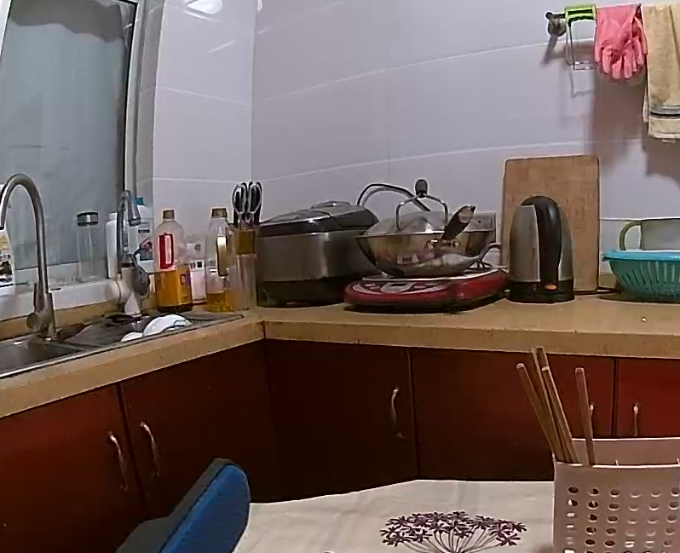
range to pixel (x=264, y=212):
1883 millimetres
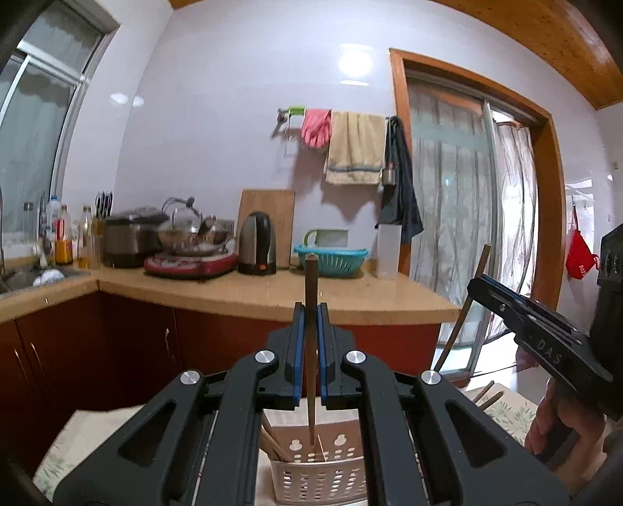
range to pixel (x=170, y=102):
1079 millimetres
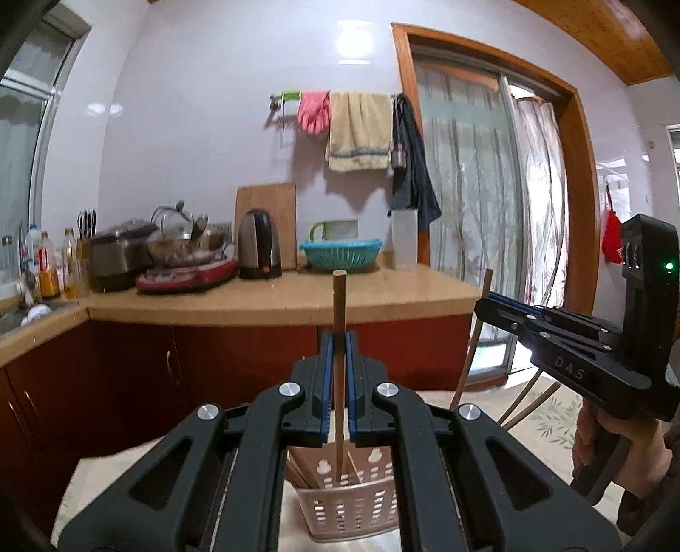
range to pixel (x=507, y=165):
1242 millimetres
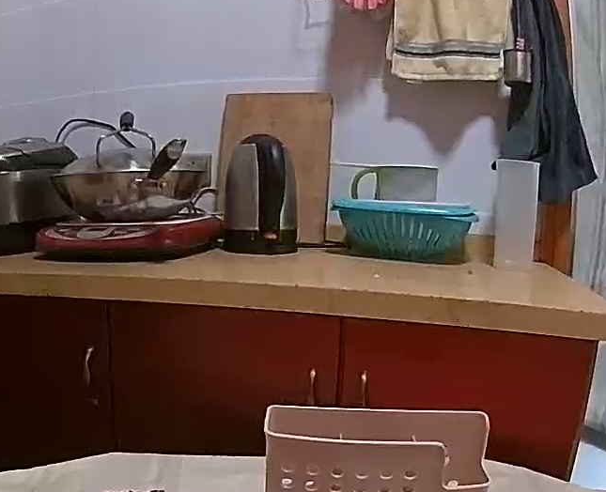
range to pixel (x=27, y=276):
873 millimetres
